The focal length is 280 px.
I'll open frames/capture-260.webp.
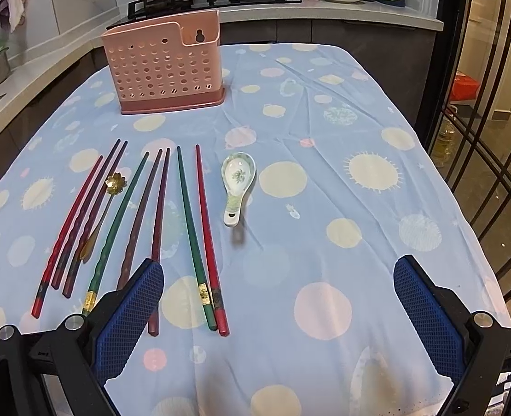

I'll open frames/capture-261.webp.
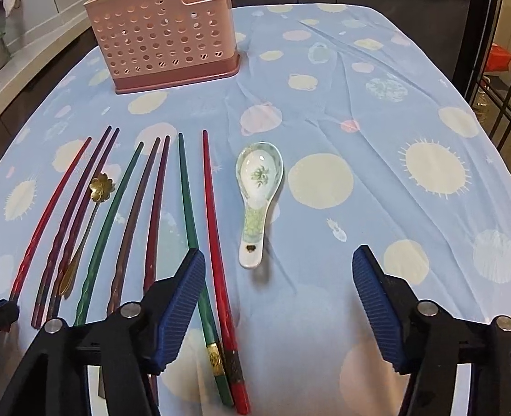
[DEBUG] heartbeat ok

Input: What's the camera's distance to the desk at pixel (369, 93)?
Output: ~28.1 cm
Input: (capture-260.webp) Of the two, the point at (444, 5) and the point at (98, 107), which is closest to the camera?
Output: The point at (98, 107)
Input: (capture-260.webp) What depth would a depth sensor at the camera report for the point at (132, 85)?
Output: ~40.1 cm
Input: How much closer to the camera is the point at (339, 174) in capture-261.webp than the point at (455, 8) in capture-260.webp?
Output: 47.2 cm
